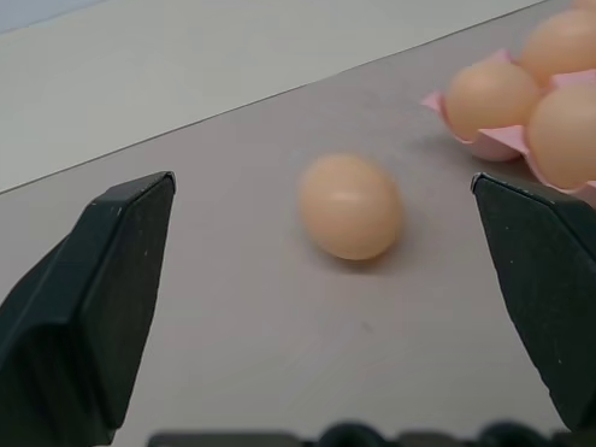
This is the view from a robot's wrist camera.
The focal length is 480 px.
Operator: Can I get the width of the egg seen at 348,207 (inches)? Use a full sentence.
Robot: The span of the egg seen at 348,207 from edge to edge is 1.6 in.
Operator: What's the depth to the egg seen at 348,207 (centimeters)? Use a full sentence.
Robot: The distance from the camera to the egg seen at 348,207 is 17.6 cm.
